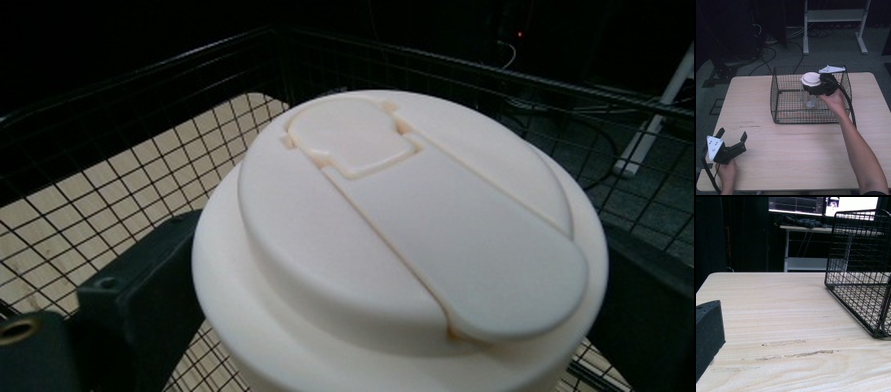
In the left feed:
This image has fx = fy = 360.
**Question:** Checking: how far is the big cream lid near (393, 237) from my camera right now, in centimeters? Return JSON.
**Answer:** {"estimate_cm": 5.8}

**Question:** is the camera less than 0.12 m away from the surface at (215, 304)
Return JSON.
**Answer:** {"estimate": true}

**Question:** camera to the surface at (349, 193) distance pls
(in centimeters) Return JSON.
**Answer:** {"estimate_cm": 6.5}

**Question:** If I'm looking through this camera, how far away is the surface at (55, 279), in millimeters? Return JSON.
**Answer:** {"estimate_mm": 287}

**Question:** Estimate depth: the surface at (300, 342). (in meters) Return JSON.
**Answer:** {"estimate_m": 0.054}

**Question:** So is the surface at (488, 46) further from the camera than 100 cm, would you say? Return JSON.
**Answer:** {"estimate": true}

